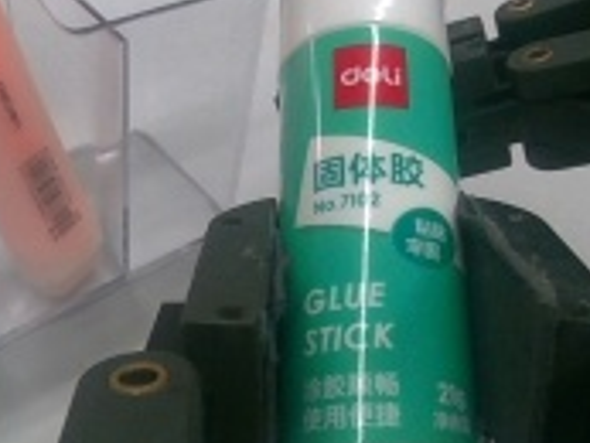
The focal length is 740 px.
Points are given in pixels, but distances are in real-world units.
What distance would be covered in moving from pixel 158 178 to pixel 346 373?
12.7 centimetres

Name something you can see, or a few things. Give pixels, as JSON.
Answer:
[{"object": "clear divided organizer", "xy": [66, 32]}]

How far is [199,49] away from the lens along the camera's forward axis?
0.570 feet

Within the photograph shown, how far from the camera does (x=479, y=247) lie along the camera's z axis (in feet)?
0.275

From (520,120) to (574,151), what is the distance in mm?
10

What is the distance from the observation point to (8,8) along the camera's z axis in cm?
13.4

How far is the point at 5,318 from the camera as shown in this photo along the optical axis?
0.621 ft

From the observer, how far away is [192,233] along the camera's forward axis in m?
0.224

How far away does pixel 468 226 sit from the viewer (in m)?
0.088

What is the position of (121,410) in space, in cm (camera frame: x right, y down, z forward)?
(-1.4, 1.5, 5.9)

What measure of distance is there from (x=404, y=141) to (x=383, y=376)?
3.0 cm

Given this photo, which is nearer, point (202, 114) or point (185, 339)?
point (185, 339)

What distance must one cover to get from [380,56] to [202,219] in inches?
5.26

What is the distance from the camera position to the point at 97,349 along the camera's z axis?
199 millimetres

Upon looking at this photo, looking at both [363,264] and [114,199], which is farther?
[114,199]

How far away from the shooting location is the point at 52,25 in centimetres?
14.3

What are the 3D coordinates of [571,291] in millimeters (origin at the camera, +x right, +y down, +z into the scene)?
(26, 7, 69)

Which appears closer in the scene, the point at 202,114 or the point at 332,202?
the point at 332,202
